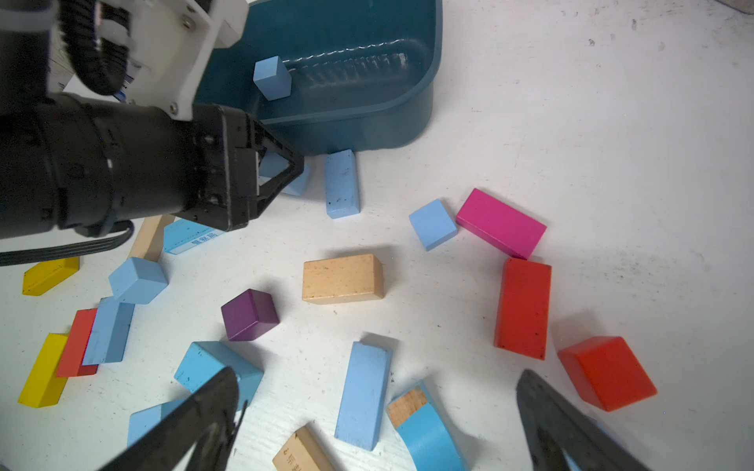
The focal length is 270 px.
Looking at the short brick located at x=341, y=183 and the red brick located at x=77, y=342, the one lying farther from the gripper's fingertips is the red brick.
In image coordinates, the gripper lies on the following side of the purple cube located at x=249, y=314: right.
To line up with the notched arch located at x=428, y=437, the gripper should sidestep right.
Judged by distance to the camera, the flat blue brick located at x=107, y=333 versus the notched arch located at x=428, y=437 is farther.
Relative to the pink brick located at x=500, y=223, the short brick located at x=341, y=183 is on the left in the image.
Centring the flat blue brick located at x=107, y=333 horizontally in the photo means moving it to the right.
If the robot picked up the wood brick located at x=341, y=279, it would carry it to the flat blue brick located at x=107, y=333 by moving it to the left in the frame.
